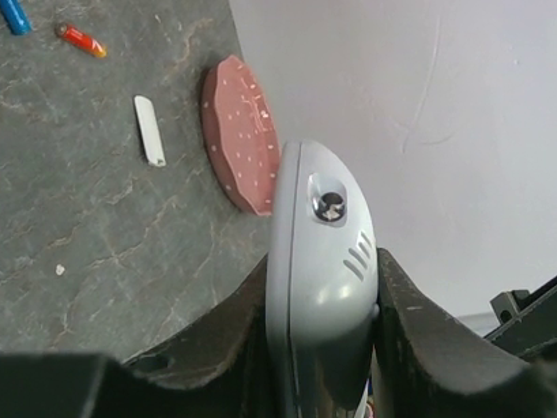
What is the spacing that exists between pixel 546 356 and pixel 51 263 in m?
0.284

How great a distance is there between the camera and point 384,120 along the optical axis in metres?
0.767

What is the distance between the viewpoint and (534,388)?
0.104 ft

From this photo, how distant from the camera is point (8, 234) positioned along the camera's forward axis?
311 mm

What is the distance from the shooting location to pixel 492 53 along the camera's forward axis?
703 millimetres

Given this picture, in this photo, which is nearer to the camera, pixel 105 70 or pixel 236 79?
pixel 105 70

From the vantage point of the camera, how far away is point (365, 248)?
0.097 m

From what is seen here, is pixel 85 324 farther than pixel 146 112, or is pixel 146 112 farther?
pixel 146 112

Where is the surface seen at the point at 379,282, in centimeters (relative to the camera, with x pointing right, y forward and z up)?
(2.2, 11.6, -1.6)

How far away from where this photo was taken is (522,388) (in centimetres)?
3.4

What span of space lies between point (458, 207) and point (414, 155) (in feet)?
0.341

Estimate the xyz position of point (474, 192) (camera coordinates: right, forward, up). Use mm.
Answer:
(292, 768, 24)

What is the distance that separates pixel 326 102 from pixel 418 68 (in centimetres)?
14.2

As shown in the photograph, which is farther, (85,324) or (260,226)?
(260,226)

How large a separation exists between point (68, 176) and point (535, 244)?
66.7cm

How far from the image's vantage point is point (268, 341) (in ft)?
0.323

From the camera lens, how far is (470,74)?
71.9 centimetres

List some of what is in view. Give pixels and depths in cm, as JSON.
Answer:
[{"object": "pink round mat", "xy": [240, 135], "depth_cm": 65.0}, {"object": "white remote control", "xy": [317, 207], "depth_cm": 9.4}]
